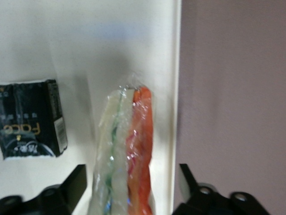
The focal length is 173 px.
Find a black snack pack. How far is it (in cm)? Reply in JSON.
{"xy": [29, 119], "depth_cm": 15.4}
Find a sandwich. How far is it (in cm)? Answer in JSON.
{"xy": [128, 148], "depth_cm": 13.8}
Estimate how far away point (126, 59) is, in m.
0.17
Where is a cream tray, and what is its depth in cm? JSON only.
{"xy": [111, 53], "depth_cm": 17.1}
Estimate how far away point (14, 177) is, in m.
0.20
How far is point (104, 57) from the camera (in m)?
0.17
